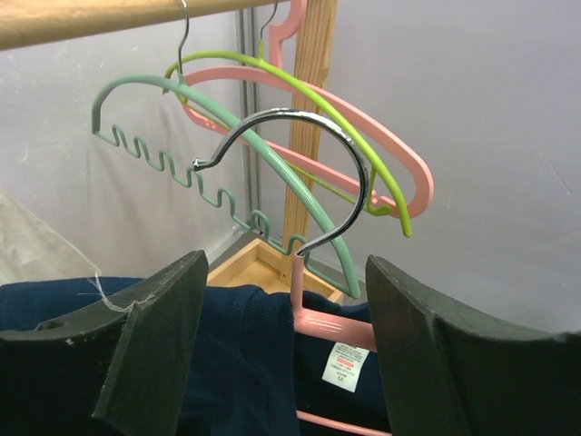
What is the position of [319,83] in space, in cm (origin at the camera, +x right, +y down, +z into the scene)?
(3.7, -17.8, 46.2)

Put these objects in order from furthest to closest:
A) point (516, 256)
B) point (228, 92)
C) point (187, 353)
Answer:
point (228, 92) → point (516, 256) → point (187, 353)

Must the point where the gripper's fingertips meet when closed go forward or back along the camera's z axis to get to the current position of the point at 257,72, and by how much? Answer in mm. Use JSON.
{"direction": "forward", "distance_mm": 262}

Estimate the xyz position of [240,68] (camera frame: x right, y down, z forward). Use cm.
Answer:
(-6.2, -18.6, 43.7)

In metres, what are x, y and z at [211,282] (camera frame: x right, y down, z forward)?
(-0.160, 0.128, 0.719)

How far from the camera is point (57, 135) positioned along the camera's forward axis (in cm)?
45.7

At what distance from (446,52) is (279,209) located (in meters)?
0.506

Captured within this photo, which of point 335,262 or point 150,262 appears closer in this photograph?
point 150,262

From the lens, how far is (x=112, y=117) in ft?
1.680

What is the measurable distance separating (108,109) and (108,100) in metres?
0.013

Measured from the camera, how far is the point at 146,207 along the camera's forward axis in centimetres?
63.0

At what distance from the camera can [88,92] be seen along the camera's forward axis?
47.1cm

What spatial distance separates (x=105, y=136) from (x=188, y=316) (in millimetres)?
483

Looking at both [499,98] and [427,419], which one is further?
[499,98]

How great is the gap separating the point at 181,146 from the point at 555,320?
2.501 feet

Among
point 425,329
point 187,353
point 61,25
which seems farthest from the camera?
point 61,25

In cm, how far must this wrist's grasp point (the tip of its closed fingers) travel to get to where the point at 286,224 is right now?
50.9

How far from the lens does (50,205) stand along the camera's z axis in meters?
0.481

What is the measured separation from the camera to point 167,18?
0.270m

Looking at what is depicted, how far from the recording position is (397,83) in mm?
585

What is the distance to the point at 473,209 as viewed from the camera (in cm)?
62.8

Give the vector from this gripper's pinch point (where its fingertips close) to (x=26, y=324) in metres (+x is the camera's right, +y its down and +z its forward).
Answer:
(-0.123, 0.033, 0.017)

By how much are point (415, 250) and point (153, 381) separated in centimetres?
71.1

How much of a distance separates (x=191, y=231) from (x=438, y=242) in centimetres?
51.1

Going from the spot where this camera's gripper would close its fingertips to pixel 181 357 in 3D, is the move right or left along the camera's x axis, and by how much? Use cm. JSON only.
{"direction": "left", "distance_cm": 3.3}

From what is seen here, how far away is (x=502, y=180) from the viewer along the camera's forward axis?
578 millimetres

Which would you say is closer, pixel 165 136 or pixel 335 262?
pixel 165 136
